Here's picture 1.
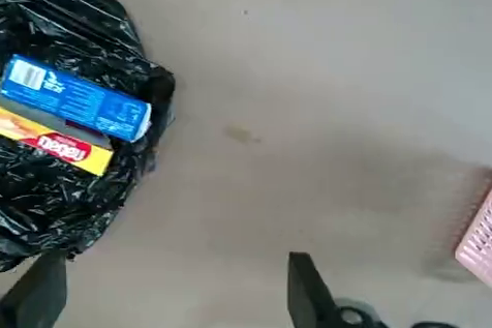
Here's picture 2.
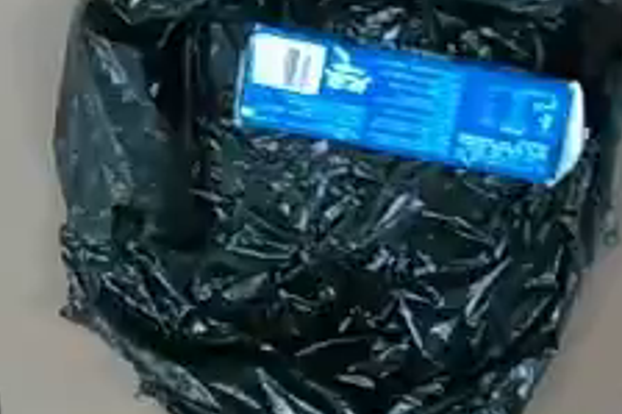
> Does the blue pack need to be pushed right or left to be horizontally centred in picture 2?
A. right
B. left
B
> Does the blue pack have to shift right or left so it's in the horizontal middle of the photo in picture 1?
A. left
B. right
B
